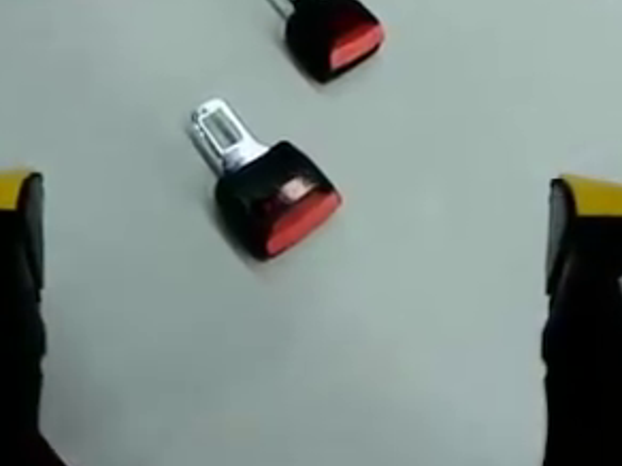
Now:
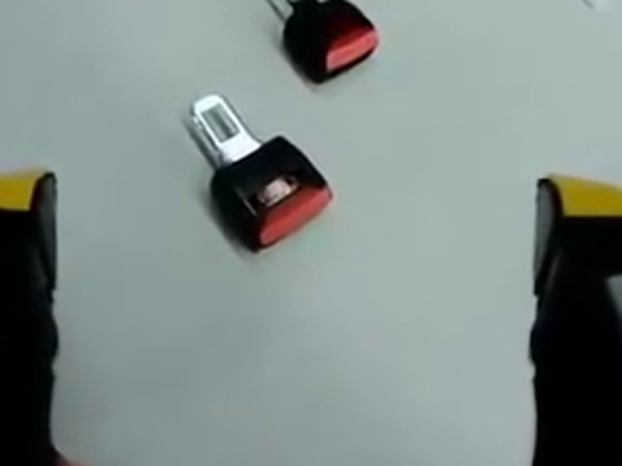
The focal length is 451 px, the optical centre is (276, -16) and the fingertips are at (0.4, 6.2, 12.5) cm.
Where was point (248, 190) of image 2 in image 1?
[253, 197]
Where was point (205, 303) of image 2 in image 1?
[212, 314]
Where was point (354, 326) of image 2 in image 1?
[367, 333]
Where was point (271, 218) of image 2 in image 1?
[278, 226]
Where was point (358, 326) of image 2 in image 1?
[371, 333]
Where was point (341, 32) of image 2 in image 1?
[345, 29]
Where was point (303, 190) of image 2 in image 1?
[310, 196]
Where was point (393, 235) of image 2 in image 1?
[404, 238]
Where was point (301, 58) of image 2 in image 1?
[304, 57]
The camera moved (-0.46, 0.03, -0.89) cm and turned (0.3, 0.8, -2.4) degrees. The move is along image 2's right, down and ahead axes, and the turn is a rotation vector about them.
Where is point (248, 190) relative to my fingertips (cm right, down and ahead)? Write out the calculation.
Same point in image 1: (253, 197)
Lens distortion: too large to triangulate
Depth: about 19.9 cm
Right of the camera: about -1.3 cm
Down from the camera: about 9.8 cm
Offset = (right, down, depth) - fingertips = (-1.3, 9.8, 19.9) - (0.4, 6.2, 12.5) = (-1.7, 3.6, 7.4) cm
Between the fingers? no
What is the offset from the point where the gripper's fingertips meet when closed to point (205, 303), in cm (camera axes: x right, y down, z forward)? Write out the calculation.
Same point in image 1: (212, 314)
Lens distortion: too large to triangulate
Depth: about 17.6 cm
Right of the camera: about -3.4 cm
Down from the camera: about 15.4 cm
Offset = (right, down, depth) - fingertips = (-3.4, 15.4, 17.6) - (0.4, 6.2, 12.5) = (-3.8, 9.2, 5.1) cm
Between the fingers? no
